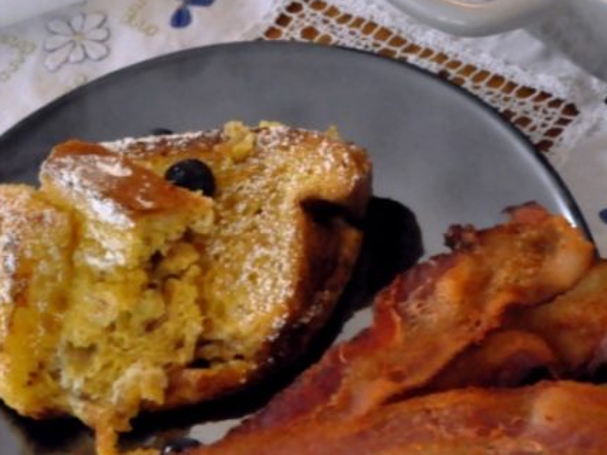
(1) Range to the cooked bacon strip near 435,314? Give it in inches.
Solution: 23.5 in
